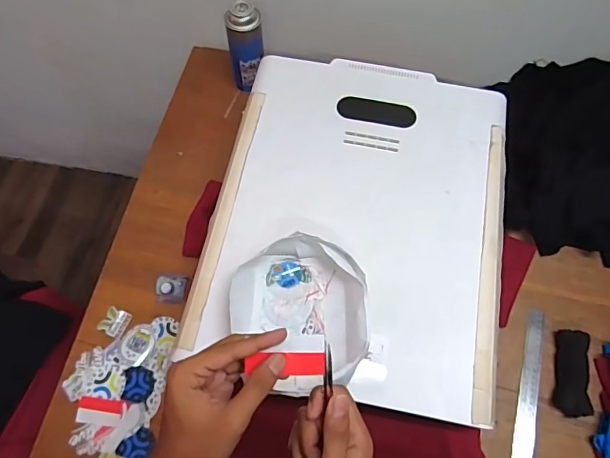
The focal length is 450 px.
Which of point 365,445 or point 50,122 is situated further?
point 50,122

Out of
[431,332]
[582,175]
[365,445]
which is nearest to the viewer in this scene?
[365,445]

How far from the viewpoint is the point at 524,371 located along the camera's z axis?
0.711 m

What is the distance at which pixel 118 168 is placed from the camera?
178.0cm

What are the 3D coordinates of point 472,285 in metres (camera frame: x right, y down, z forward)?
(0.220, 0.075, 0.591)

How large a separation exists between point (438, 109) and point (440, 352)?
0.368 m

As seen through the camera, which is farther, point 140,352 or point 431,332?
point 140,352

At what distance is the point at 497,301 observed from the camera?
58.3cm

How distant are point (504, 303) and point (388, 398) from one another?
316mm

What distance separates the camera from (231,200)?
63.8 cm

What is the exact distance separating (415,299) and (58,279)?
1.433 metres

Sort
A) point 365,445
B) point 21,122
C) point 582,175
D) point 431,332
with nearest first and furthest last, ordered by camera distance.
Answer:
point 365,445 → point 431,332 → point 582,175 → point 21,122

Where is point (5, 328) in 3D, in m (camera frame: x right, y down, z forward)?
(-0.687, 0.227, 1.029)

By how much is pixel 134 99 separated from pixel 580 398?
1.708 m

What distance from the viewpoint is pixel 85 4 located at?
1.594 meters

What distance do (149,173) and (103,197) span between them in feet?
3.395

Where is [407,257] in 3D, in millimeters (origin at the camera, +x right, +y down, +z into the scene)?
(141, 39, 618)

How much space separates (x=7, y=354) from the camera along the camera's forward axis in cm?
103.4

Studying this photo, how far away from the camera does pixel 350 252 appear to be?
2.045ft

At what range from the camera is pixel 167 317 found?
731mm

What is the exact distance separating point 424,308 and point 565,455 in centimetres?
33.1

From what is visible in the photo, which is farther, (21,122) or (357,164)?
(21,122)

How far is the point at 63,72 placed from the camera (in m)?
1.649
